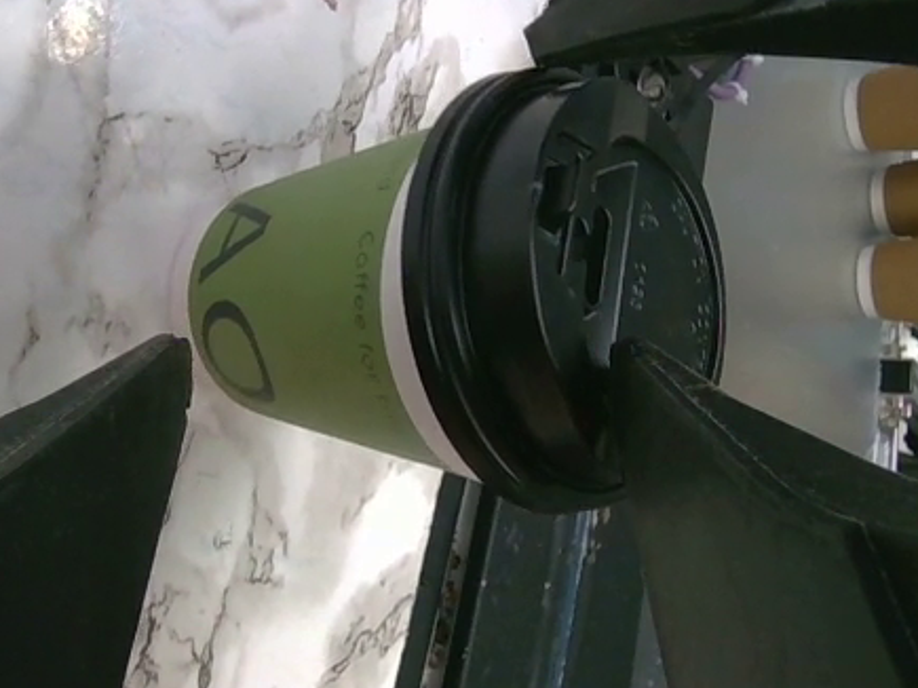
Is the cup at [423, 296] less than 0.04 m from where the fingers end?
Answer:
yes
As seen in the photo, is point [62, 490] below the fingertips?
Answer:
yes
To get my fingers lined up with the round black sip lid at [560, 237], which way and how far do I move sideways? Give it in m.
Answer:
0.029 m right
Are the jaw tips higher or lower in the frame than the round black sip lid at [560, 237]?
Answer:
lower
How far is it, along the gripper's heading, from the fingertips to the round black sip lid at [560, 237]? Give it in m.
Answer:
around 0.014 m
